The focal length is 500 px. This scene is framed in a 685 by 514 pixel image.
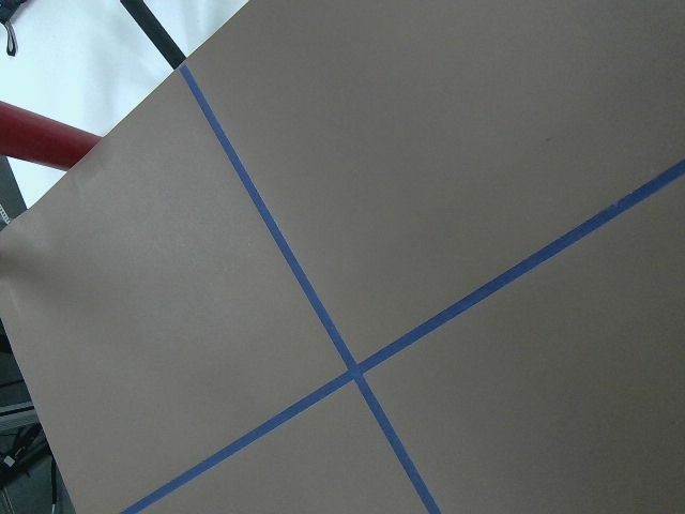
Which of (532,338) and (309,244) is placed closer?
(532,338)

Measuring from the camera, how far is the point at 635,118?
0.401 m

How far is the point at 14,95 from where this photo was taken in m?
0.807

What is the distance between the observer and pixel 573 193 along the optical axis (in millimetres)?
415

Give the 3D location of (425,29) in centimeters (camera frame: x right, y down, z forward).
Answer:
(7.8, -21.7, 46.8)

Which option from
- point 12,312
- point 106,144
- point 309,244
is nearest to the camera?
point 309,244

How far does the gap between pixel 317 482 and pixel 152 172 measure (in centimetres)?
38.3

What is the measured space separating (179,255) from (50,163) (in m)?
0.228

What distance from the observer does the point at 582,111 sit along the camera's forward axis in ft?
1.363

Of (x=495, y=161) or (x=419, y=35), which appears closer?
(x=495, y=161)

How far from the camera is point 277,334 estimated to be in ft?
1.657

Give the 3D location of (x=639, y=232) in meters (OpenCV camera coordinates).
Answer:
(0.236, -0.021, 0.395)

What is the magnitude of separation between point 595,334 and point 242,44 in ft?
1.481

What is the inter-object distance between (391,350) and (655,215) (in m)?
0.245

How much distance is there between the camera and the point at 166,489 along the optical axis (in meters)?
0.541

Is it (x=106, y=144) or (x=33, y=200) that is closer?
(x=106, y=144)

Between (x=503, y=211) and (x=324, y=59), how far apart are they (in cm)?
23.6

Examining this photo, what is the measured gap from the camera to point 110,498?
568 mm

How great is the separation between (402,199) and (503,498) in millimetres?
274

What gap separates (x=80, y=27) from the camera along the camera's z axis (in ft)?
2.502

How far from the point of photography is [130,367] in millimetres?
570

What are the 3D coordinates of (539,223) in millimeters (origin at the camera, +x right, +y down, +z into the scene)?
(167, -31, 422)

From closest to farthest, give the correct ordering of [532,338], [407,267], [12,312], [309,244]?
[532,338] < [407,267] < [309,244] < [12,312]
